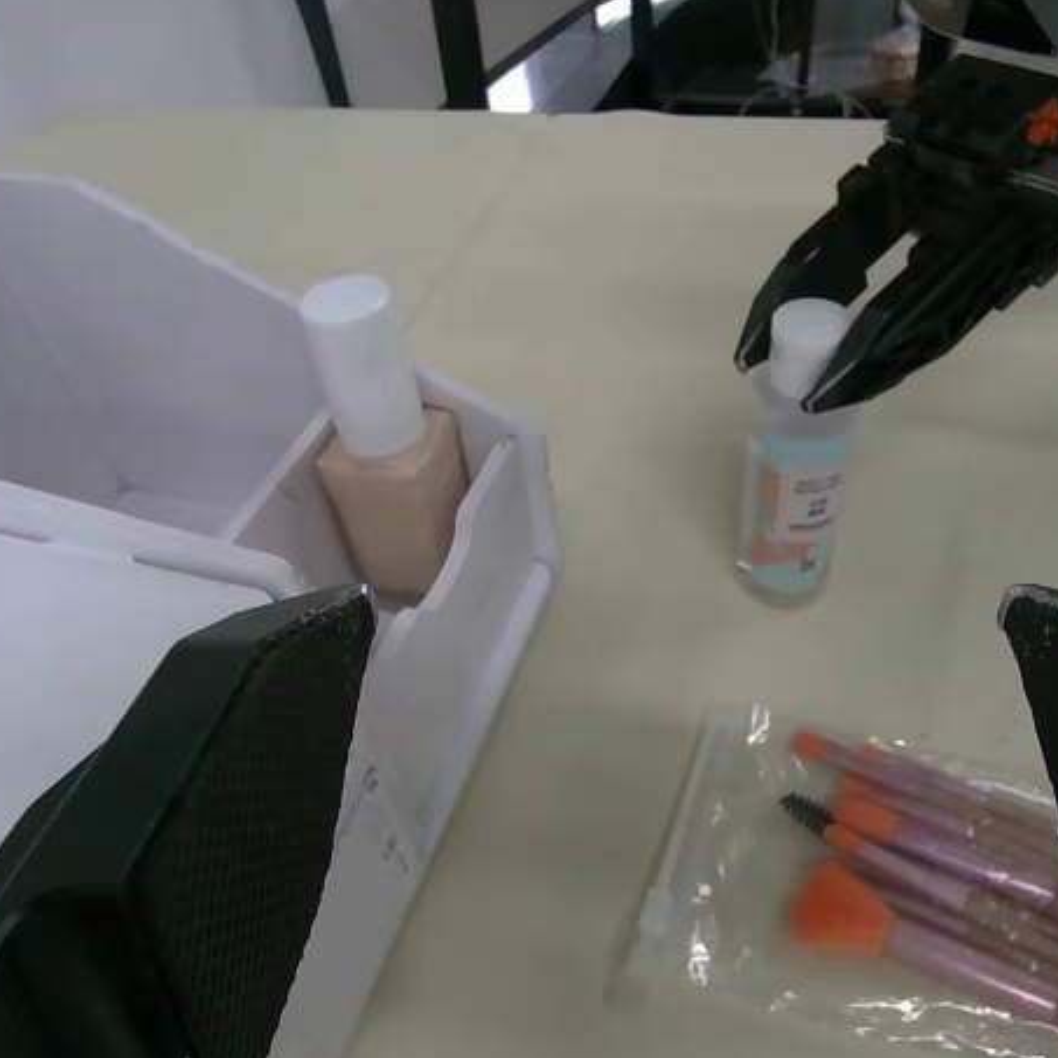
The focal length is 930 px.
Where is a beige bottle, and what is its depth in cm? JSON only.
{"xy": [393, 470], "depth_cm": 25.6}
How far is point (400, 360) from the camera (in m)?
0.252
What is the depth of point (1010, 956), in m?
0.225
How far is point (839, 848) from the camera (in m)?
0.247
